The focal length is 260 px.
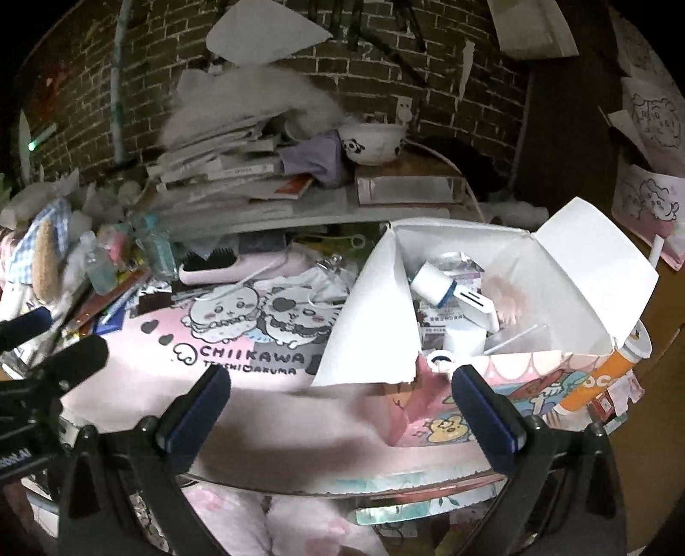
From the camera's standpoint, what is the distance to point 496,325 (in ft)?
0.638

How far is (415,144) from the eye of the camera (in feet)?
1.494

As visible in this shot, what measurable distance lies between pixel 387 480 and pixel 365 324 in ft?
0.468

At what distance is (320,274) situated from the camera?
37.1cm

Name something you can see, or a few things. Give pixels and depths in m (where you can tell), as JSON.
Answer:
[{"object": "orange cup", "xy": [608, 377]}, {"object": "pink Chiikawa mat", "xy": [265, 398], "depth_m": 0.233}, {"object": "blue band", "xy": [448, 293]}, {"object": "open white cardboard box", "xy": [368, 325], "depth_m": 0.163}, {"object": "pink hairbrush", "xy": [222, 267], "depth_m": 0.340}]

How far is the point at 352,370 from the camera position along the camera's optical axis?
0.148m

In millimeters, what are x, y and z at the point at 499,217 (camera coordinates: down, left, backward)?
(-120, -263, -370)

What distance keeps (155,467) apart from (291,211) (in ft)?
1.124

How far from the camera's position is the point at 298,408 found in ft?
0.750

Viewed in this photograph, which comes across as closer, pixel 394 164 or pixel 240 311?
pixel 240 311

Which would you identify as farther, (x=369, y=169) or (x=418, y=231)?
(x=369, y=169)

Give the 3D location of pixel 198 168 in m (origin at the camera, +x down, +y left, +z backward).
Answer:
(-0.203, 0.241, -0.357)

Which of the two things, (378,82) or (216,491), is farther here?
(378,82)

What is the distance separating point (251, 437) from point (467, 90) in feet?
2.717

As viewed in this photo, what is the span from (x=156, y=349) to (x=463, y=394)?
1.064 feet

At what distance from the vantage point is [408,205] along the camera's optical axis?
0.356 meters

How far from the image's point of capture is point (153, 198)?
38.3 cm

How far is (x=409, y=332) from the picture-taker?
0.140 meters
